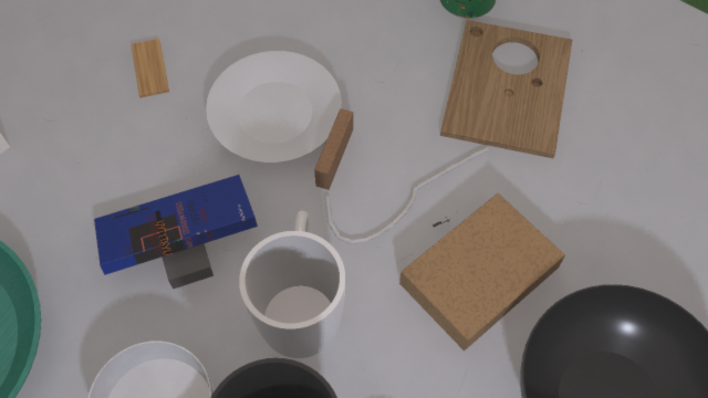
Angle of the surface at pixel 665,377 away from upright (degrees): 60 deg
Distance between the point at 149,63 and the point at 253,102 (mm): 128mm
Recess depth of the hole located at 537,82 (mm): 8mm
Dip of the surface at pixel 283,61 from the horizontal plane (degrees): 23 deg
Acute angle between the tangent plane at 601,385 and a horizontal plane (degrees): 0 deg
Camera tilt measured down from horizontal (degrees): 62 deg
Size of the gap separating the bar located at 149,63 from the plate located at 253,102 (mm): 50mm
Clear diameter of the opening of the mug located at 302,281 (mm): 78mm
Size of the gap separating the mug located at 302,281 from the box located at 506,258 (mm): 60mm
